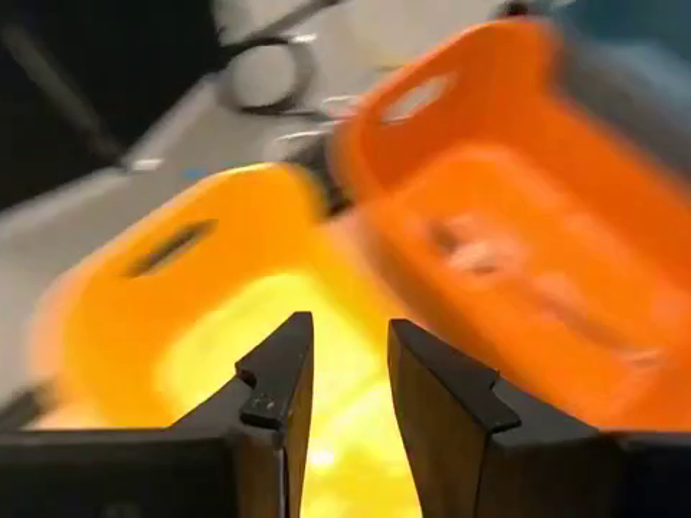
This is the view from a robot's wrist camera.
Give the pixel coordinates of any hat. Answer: I can't find the hat in this picture.
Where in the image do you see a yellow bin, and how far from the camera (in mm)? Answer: (x=212, y=289), 352 mm
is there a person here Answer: no
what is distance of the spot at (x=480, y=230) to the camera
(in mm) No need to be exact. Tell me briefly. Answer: 397 mm or so.
